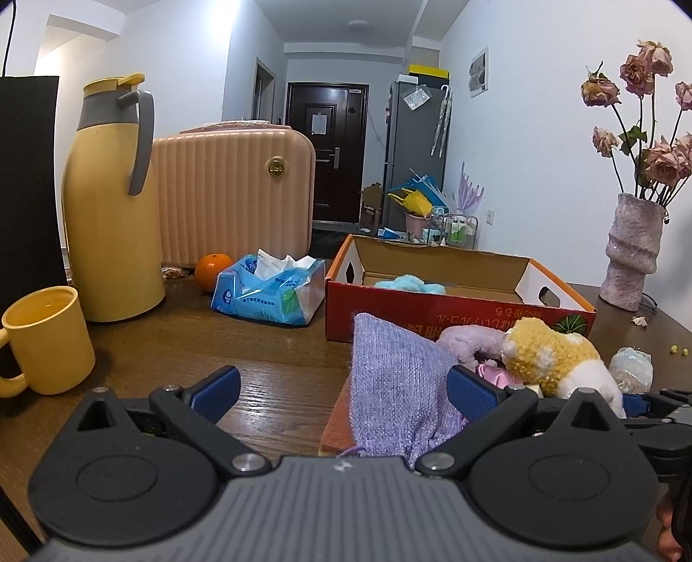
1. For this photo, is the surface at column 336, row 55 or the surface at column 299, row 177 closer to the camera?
The surface at column 299, row 177
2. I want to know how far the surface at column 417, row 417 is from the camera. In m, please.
0.170 metres
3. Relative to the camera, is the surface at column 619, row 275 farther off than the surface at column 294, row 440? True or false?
True
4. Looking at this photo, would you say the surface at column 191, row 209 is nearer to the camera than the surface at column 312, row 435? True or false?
False
